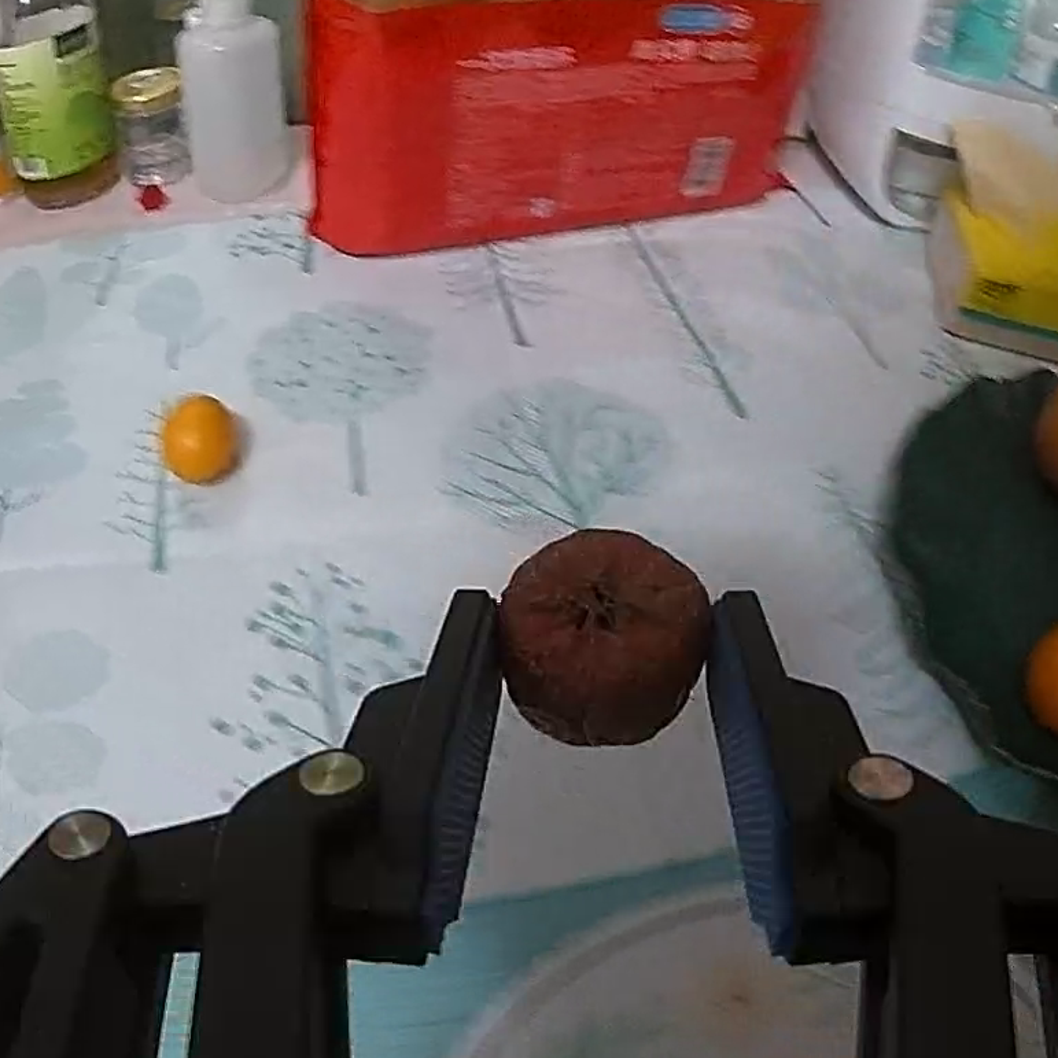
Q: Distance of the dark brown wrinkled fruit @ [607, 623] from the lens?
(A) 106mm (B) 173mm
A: A
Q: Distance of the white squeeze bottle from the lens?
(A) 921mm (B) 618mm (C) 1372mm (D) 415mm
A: D
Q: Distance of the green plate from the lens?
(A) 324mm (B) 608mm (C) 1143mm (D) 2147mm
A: A
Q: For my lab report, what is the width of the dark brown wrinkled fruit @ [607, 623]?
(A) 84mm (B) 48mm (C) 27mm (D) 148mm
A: C
